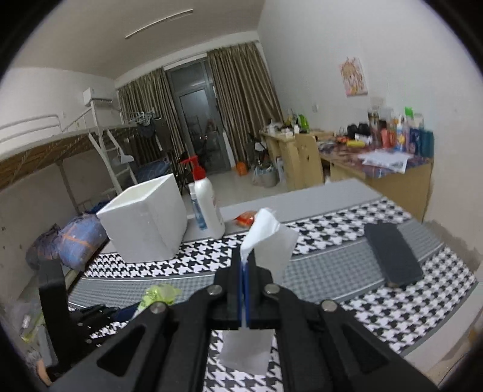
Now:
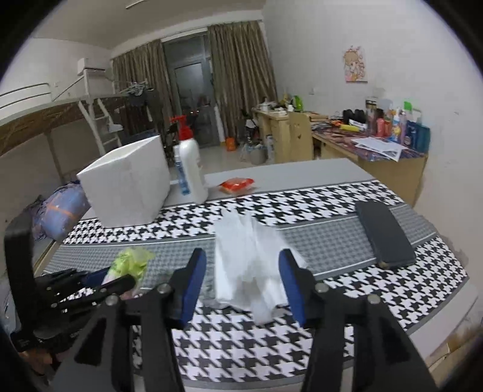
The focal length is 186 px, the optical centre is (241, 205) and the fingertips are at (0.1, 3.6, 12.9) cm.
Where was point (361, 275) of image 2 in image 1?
[370, 297]
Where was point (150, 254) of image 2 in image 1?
[176, 290]
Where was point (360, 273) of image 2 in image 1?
[370, 296]
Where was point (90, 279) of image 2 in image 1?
[120, 314]
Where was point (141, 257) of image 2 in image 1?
[168, 294]
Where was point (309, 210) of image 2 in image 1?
[321, 239]
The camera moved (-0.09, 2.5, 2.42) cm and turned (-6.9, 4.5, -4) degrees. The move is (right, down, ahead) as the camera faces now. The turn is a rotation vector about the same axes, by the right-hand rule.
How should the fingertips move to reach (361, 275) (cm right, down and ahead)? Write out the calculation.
In image 1: (370, 297)
Lens distortion: too large to triangulate
Depth ≈ 20.1 cm
Right of the camera ≈ 16.2 cm
Down from the camera ≈ 9.5 cm
From the fingertips = (right, down, depth) - fingertips = (16.2, 9.5, 20.1) - (0.1, 3.6, 12.9) = (16.1, 5.9, 7.2) cm
Is that point where the fingertips would close? no
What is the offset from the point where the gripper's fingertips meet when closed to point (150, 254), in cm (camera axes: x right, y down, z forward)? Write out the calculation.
In image 1: (176, 290)
Lens distortion: too large to triangulate
Depth ≈ 21.5 cm
Right of the camera ≈ -11.9 cm
Down from the camera ≈ 6.4 cm
From the fingertips = (right, down, depth) - fingertips = (-11.9, 6.4, 21.5) - (0.1, 3.6, 12.9) = (-12.0, 2.8, 8.6) cm
Is that point where the fingertips would close? no
